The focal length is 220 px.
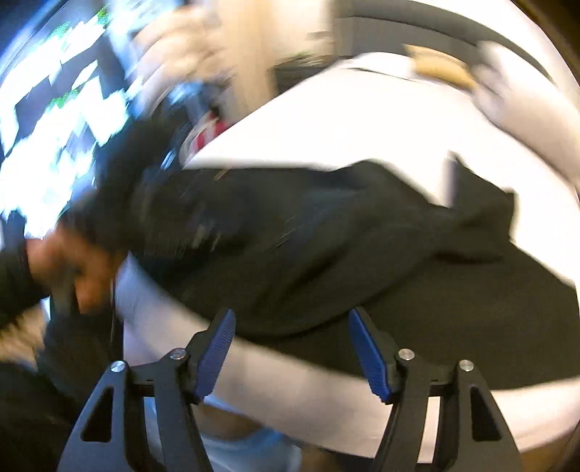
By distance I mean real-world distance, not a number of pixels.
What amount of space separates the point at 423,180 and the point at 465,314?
22.9 cm

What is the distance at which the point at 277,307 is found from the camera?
20.4 centimetres

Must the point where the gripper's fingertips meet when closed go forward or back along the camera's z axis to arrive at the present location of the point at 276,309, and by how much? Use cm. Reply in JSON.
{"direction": "forward", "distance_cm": 7.5}

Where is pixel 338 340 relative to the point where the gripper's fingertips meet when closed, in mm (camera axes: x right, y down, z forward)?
(41, 42, 56)

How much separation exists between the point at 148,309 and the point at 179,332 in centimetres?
5.7

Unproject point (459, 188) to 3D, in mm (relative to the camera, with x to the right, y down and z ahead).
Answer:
(283, -107, 286)

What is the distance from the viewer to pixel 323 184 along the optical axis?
11.68 inches

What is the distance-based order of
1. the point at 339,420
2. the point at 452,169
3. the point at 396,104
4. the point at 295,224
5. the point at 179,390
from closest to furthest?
the point at 179,390 < the point at 339,420 < the point at 295,224 < the point at 452,169 < the point at 396,104

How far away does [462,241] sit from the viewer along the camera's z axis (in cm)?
22.2

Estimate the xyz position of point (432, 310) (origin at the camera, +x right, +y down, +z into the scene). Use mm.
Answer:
(143, 59, 187)

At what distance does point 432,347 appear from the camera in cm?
16.5

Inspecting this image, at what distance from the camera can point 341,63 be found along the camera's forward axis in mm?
1111

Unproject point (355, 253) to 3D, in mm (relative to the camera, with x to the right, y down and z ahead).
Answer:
(66, 1, 220)

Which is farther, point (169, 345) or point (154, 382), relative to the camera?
point (169, 345)

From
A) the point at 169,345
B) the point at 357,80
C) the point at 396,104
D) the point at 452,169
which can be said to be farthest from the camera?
the point at 357,80

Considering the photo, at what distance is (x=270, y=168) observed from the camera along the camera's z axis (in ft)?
1.097

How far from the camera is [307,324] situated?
195mm

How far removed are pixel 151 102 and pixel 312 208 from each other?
3.766 ft

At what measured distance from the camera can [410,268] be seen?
21.3 centimetres

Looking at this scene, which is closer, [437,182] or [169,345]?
[169,345]

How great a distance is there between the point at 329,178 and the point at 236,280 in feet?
0.623

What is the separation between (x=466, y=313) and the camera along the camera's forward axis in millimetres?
175

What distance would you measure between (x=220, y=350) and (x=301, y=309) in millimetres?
119

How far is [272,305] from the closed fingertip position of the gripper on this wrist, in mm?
79

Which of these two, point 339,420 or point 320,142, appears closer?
point 339,420

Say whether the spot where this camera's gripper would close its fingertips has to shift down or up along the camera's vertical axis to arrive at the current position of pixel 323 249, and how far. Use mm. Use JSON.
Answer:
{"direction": "up", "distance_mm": 40}

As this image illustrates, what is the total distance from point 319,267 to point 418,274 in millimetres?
110
